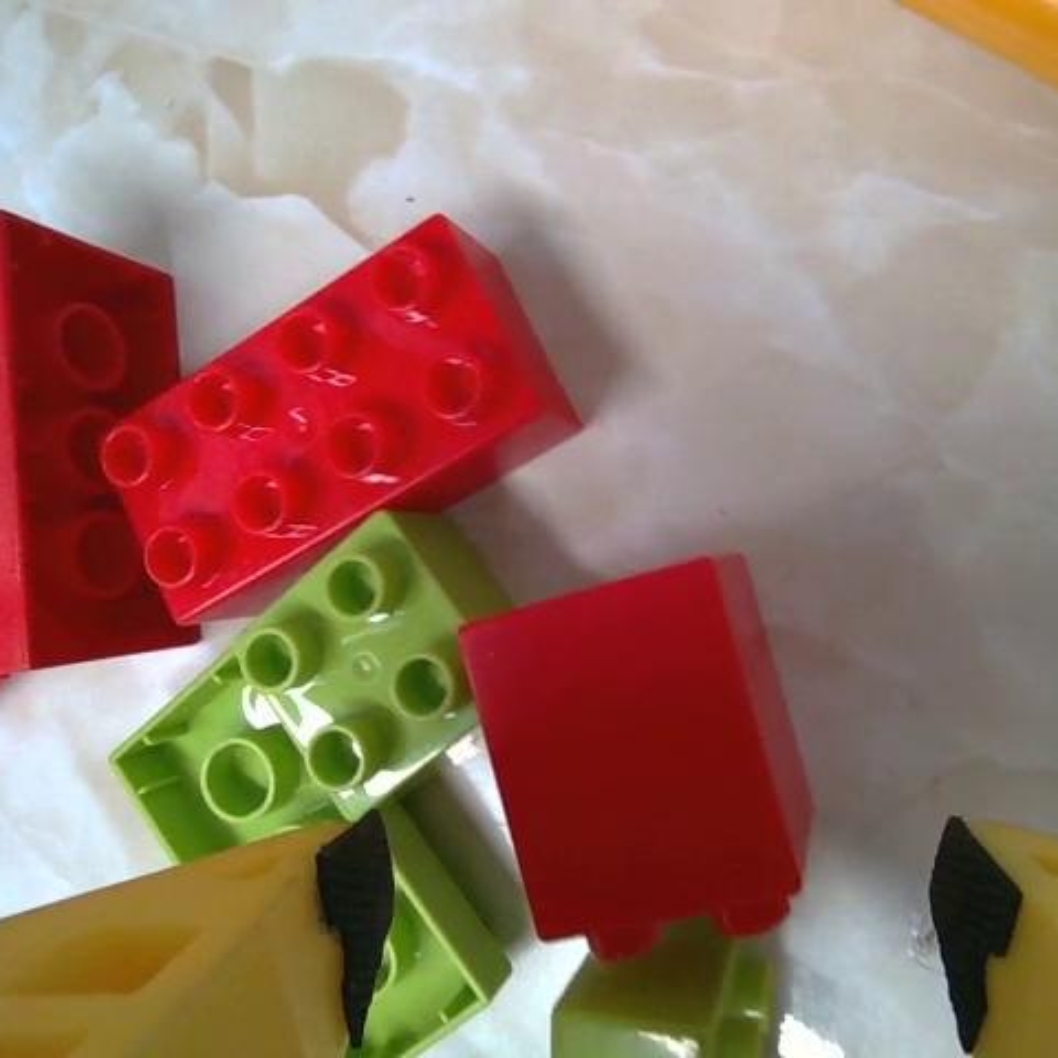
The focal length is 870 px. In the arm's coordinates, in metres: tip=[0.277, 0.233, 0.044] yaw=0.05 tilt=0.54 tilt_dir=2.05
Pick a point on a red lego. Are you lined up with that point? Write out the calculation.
Red lego: at (635, 750)
Spot straight below the gripper: (665, 855)
Error right in the picture ~ -0.003 m
Error up in the picture ~ 0.012 m
Picture right, in the arm's axes = (cos(yaw), sin(yaw)) = (cos(0.05), sin(0.05)) = (0.999, 0.050)
Picture up, in the arm's axes = (-sin(yaw), cos(yaw)) = (-0.050, 0.999)
Move = error right * picture right + error up * picture up = -0.003 * (0.999, 0.050) + 0.012 * (-0.050, 0.999) = (-0.004, 0.012) m
Goal = tip + move = (0.277, 0.233) + (-0.004, 0.012) = (0.273, 0.245) m
Length of the move = sqrt((-0.004)**2 + 0.012**2) = 0.013 m
Lined up (within 0.02 m)? 0.013 < 0.02, so yes
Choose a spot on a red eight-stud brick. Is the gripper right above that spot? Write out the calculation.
Red eight-stud brick: at (322, 430)
Spot straight below the gripper: (665, 855)
Error right in the picture ~ -0.050 m
Error up in the picture ~ 0.052 m
Picture right, in the arm's axes = (cos(yaw), sin(yaw)) = (cos(0.05), sin(0.05)) = (0.999, 0.050)
Picture up, in the arm's axes = (-sin(yaw), cos(yaw)) = (-0.050, 0.999)
Move = error right * picture right + error up * picture up = -0.050 * (0.999, 0.050) + 0.052 * (-0.050, 0.999) = (-0.053, 0.049) m
Goal = tip + move = (0.277, 0.233) + (-0.053, 0.049) = (0.224, 0.282) m
Length of the move = sqrt((-0.053)**2 + 0.049**2) = 0.072 m
Lined up (within 0.02 m)? 0.072 >= 0.02, so no
